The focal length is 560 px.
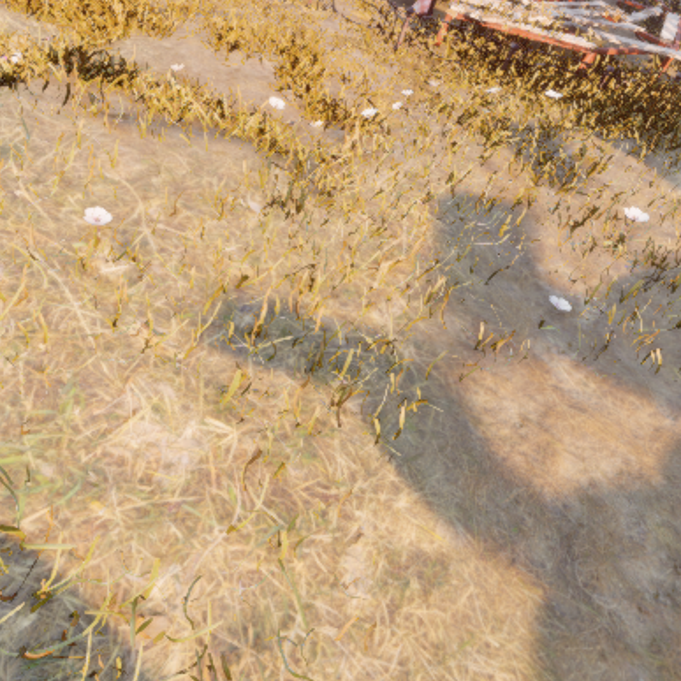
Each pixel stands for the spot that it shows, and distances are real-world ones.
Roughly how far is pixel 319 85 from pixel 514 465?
6.48 m

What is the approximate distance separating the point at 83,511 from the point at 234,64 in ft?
23.4

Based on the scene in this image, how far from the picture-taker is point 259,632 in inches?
127

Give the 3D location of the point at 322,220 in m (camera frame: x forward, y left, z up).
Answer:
(5.93, 0.20, 1.30)

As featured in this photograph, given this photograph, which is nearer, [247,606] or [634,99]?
[247,606]

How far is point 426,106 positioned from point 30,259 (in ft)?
23.2

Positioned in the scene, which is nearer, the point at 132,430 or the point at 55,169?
the point at 132,430

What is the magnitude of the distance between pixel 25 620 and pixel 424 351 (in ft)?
12.0

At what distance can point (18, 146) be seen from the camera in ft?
16.1

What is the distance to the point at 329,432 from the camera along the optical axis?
4267mm

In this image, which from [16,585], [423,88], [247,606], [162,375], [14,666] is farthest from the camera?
[423,88]

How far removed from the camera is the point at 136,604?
2837 mm

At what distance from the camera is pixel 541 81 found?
10234 mm

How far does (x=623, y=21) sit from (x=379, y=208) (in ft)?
37.2

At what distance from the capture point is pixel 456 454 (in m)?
4.62

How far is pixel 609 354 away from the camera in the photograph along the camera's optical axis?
620 cm

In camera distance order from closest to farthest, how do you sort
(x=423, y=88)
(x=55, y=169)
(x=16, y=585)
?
(x=16, y=585) → (x=55, y=169) → (x=423, y=88)

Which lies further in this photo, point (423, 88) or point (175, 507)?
point (423, 88)

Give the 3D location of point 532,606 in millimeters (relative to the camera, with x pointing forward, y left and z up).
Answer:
(3942, -1216, -1684)

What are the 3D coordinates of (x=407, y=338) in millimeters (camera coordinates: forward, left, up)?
(5352, -607, 43)

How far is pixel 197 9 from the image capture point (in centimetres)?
884

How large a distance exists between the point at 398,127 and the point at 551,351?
14.4ft

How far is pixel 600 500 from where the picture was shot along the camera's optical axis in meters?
4.80
